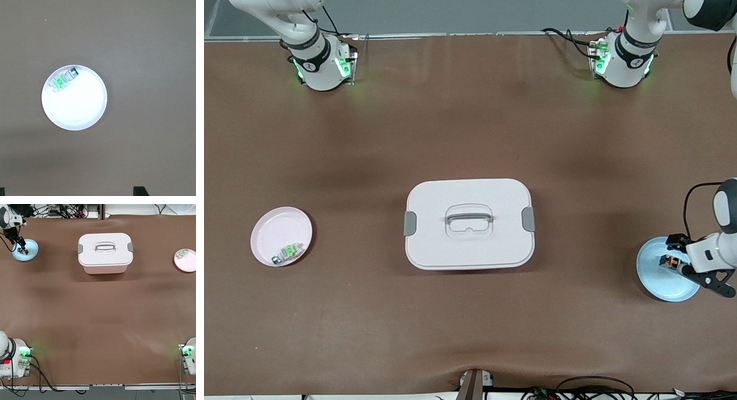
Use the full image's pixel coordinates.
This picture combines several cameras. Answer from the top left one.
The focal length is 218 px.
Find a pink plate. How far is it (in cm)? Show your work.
Location: (74, 109)
Opposite edges: (41, 98), (107, 98)
Apparent span = 107 − 41 = 66 px
Real span ≈ 18.6 cm
Distance = focal length × real span / apparent span = 218 × 18.6 / 66 = 61.4 cm
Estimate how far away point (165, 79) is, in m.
0.622
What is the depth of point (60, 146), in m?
0.639
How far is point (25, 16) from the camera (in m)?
0.608
